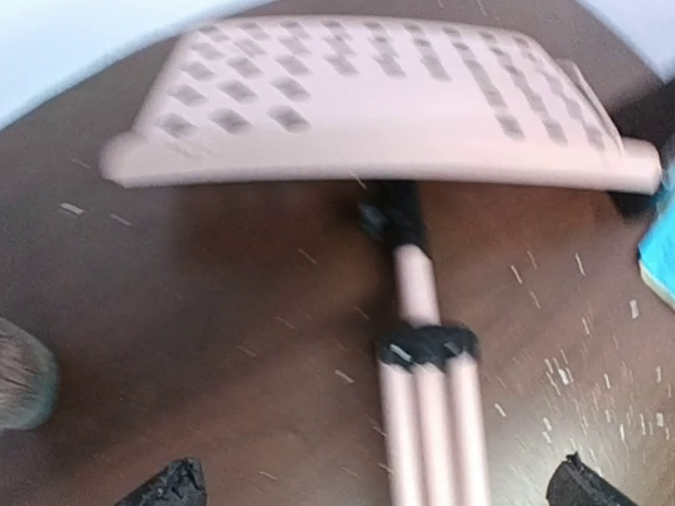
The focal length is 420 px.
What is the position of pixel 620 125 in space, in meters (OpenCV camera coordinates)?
(0.269, -0.127, 0.334)

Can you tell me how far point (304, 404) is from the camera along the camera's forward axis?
0.905 ft

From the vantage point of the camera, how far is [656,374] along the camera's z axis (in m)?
0.288

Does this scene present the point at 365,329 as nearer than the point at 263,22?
Yes

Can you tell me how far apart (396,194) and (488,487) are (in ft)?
0.736

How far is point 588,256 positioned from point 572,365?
10.2 centimetres

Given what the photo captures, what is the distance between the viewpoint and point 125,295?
0.987 ft

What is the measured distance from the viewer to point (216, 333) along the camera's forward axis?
29.3cm

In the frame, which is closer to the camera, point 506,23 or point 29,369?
point 29,369

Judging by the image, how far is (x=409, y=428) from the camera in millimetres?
225

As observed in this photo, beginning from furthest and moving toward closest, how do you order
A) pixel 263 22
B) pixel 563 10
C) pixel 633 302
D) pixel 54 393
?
pixel 563 10 → pixel 263 22 → pixel 633 302 → pixel 54 393

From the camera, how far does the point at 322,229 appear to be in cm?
32.9

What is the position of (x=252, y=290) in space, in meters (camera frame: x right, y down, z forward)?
(-0.062, 0.027, 0.307)

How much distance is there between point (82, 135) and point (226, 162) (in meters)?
0.223

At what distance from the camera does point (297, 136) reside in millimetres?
260

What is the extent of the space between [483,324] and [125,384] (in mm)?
271

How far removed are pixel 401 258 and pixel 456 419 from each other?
0.113 metres

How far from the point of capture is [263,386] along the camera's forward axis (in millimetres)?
279

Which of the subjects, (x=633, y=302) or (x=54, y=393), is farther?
(x=633, y=302)

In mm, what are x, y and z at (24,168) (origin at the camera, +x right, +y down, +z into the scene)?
(-318, -88, 346)

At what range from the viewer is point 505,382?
285 mm

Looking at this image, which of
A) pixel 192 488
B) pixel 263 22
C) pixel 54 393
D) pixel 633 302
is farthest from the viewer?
pixel 263 22

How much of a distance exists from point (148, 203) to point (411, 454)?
0.279 meters
